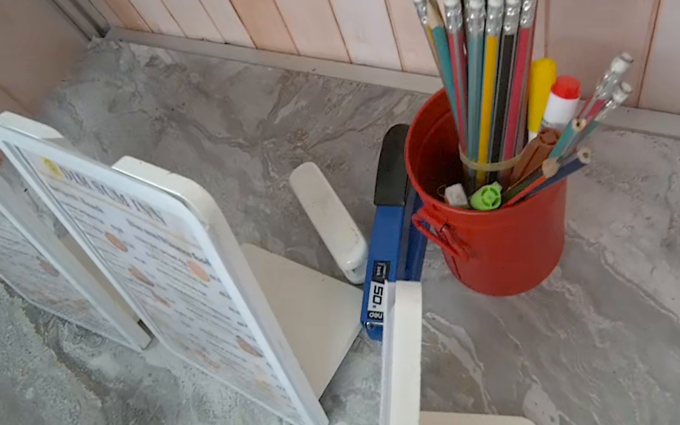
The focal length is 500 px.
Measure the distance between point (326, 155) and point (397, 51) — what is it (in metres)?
0.124

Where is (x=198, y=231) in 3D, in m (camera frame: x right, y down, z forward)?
(-0.058, 0.008, 0.215)

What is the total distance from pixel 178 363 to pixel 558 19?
0.409 m

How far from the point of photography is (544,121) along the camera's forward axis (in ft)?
0.860

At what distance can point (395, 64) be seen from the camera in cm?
52.2

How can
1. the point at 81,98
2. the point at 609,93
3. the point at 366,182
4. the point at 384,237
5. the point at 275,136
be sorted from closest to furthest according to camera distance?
the point at 609,93 < the point at 384,237 < the point at 366,182 < the point at 275,136 < the point at 81,98

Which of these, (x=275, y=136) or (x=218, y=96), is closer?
(x=275, y=136)

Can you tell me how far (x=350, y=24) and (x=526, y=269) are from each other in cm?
30.5

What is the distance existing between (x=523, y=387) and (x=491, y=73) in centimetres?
19.3

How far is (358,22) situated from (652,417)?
40.6 cm

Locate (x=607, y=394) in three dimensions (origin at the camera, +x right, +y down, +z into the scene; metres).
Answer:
(0.173, 0.109, 0.295)

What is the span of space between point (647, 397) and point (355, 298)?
8.39 inches

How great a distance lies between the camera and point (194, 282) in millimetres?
268

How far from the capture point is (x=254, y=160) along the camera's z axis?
51.9 centimetres

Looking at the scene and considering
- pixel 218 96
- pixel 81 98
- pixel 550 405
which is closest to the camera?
pixel 550 405

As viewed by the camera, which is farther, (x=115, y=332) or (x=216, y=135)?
(x=216, y=135)

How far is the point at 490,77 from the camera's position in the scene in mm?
257

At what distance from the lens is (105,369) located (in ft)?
1.527

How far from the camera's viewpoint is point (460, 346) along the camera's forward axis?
347mm

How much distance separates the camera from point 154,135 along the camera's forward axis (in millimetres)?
597

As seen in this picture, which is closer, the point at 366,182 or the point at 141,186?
the point at 141,186

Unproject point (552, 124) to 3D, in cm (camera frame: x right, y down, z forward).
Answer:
(11.4, -4.3, 25.7)

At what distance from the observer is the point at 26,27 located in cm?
70.4
